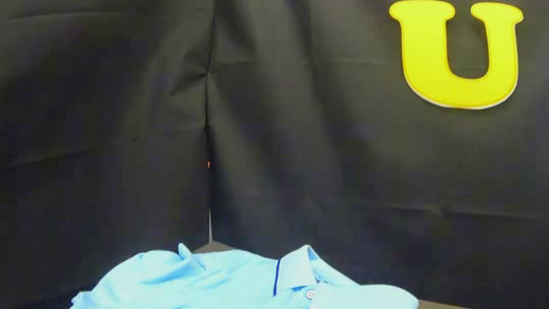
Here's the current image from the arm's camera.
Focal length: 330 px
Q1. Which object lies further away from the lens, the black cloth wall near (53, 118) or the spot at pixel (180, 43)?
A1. The spot at pixel (180, 43)

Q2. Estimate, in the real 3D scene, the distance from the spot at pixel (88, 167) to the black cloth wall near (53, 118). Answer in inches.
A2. ~5.8 inches

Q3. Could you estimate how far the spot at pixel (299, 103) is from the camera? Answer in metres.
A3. ~0.818 metres

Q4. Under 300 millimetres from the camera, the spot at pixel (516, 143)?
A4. No

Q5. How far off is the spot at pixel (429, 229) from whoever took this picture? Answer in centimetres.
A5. ~72.3 centimetres

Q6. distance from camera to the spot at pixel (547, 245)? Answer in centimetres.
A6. ~55.3 centimetres

